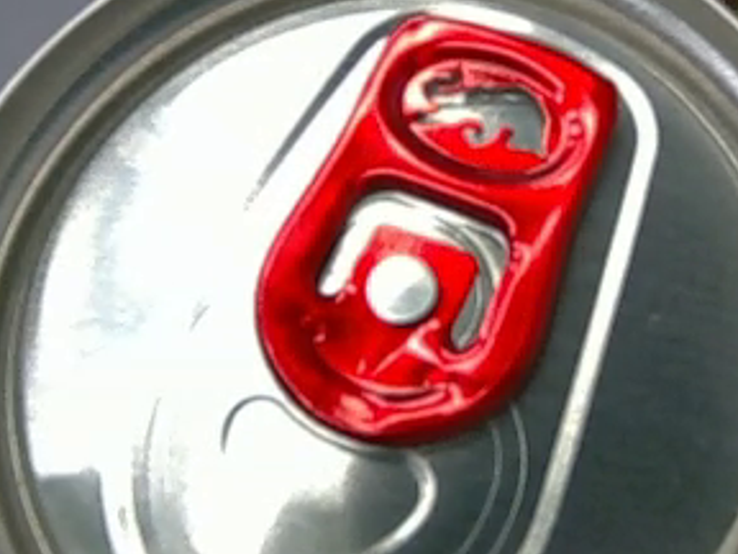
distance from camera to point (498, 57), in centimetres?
Somewhere near 7.6 centimetres.

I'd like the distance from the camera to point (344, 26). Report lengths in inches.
Looks like 3.1 inches.

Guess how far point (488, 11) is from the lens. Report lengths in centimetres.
Around 7.8 centimetres.

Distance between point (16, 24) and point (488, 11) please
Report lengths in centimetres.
69.5 centimetres or so.

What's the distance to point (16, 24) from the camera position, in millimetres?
I'd say 708 millimetres.

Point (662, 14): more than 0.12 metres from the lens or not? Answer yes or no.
no

